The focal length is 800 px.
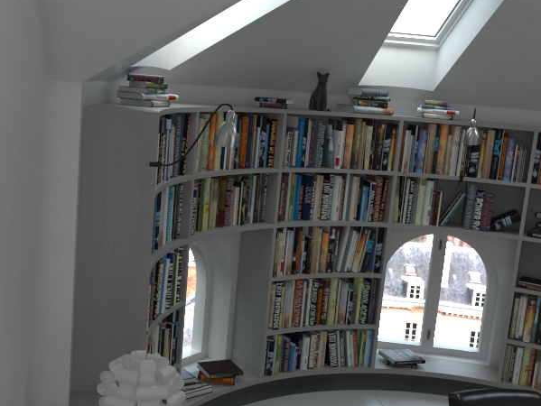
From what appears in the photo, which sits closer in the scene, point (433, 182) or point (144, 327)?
point (144, 327)

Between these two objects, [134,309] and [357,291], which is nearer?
[134,309]

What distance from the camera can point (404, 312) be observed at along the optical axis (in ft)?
105

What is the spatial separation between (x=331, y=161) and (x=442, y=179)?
102 cm

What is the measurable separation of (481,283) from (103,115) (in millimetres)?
30492

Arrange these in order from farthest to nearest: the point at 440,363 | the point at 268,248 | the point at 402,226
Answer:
the point at 440,363 → the point at 402,226 → the point at 268,248

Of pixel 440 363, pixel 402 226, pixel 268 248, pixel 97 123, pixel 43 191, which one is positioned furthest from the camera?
pixel 440 363

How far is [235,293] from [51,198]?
2593mm

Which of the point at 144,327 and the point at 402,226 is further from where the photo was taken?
the point at 402,226

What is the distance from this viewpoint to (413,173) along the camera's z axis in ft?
19.1

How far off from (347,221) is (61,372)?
9.18 feet

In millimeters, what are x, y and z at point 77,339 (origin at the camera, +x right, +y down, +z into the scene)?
(-922, 653, 3760)

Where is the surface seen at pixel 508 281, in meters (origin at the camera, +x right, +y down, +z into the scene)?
(1.81, 0.61, 6.21)

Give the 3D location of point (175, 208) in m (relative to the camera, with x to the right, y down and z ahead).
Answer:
(-0.55, 0.03, 4.62)

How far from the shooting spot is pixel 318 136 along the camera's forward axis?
555 centimetres

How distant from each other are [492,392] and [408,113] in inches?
97.7

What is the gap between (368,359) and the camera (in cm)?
603

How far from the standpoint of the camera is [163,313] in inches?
176

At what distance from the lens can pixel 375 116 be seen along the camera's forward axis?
5.68 meters

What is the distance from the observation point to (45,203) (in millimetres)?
3316

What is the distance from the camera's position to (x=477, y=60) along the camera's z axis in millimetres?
5576

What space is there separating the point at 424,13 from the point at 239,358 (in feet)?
46.8

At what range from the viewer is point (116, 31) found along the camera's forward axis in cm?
285
